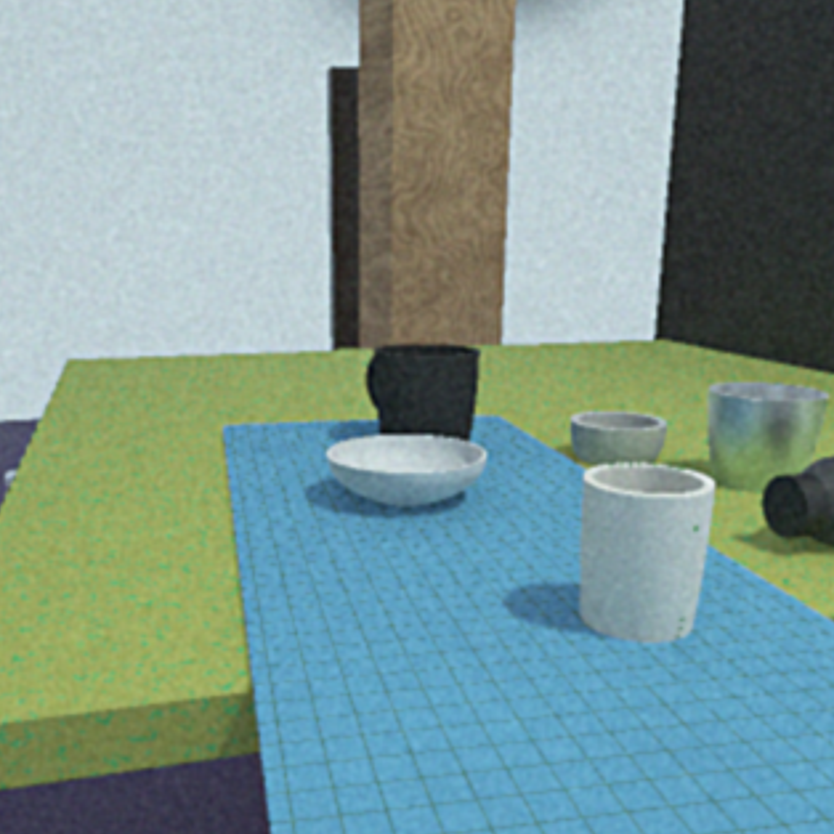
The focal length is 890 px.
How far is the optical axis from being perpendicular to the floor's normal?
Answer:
11°
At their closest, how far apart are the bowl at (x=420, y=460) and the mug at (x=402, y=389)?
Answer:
5.9 centimetres
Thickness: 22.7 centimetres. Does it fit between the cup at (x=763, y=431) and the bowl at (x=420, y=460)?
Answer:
No
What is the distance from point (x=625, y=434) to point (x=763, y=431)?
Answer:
8.5 centimetres
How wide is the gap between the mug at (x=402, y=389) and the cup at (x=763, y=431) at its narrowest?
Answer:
14.8 centimetres
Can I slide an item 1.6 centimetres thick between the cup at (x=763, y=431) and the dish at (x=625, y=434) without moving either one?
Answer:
Yes
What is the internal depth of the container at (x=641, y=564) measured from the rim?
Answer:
5.2 centimetres
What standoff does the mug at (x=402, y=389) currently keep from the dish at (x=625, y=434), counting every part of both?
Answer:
6.5 centimetres
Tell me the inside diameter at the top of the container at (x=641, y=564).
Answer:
4.0 centimetres
